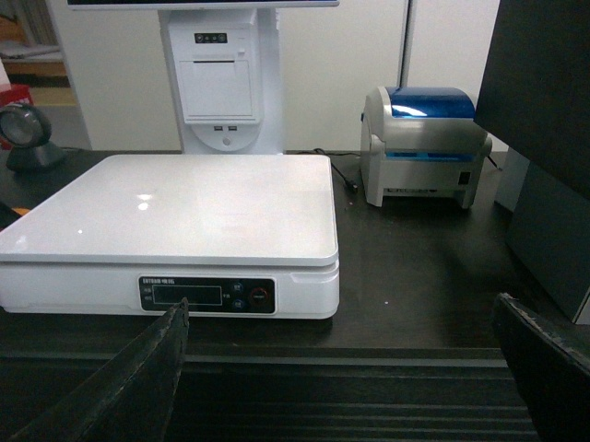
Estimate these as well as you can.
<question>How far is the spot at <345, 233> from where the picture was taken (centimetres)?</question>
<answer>55.1cm</answer>
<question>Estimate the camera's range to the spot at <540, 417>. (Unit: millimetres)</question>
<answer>81mm</answer>
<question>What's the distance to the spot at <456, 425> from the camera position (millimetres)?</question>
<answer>430mm</answer>
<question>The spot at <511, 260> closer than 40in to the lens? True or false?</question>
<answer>True</answer>
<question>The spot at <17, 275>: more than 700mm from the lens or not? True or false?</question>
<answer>False</answer>
